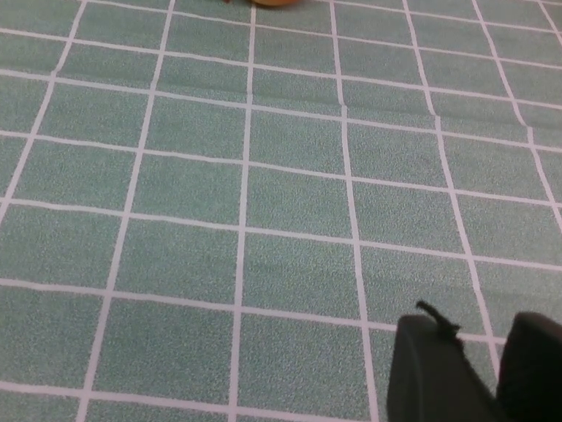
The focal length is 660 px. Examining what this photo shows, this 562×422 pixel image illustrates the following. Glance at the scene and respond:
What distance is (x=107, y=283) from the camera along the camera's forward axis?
0.245 meters

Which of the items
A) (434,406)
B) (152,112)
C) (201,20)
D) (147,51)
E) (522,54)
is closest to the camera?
(434,406)

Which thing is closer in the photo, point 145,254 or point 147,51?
point 145,254

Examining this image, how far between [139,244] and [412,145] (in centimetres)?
15.1

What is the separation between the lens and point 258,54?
0.366m

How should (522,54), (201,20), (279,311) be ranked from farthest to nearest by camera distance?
(522,54) → (201,20) → (279,311)

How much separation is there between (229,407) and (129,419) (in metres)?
0.033

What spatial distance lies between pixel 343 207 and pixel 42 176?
0.433 ft

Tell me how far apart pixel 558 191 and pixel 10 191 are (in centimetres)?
25.4

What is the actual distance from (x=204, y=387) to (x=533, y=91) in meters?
0.269

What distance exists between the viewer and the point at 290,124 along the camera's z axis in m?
0.329

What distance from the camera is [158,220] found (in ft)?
0.887

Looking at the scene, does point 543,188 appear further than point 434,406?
Yes

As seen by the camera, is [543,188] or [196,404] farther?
[543,188]

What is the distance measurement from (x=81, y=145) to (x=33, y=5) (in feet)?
0.387

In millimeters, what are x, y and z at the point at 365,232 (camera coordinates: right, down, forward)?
(36, 9, 290)

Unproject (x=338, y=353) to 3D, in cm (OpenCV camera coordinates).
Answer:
(2.1, 5.2, 24.6)

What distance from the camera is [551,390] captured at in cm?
10.2

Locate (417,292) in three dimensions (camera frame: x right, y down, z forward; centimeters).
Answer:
(5.5, 3.3, 27.4)

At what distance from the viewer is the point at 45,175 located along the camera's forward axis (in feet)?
0.902

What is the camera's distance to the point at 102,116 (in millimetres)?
306

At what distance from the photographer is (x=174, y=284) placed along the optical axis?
251 millimetres

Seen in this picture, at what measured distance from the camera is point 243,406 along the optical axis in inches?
8.83
